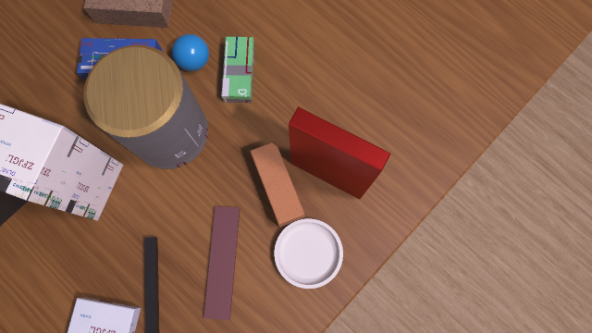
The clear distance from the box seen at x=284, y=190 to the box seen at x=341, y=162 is 0.3 in.
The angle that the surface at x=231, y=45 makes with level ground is 0 degrees.
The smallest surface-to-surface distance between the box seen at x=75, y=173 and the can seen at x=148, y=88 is 0.7 in.
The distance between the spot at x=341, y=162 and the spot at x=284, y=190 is 3.1 in.
